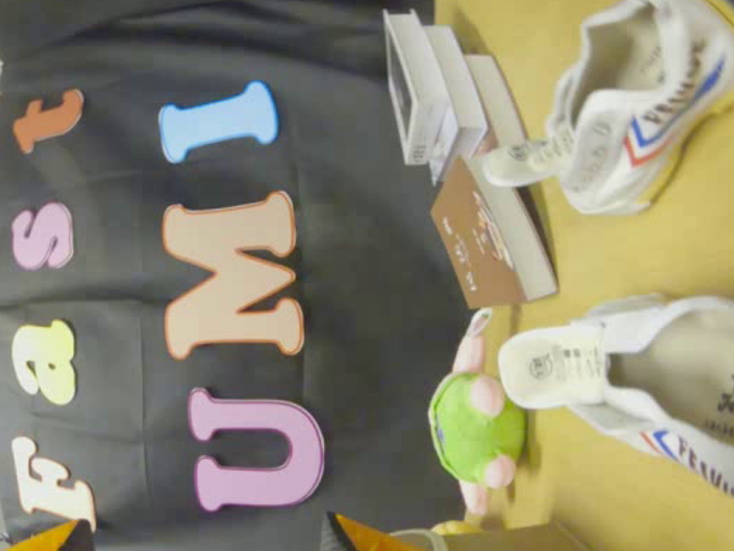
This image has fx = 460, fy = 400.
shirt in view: no
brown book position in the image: x=488, y=237
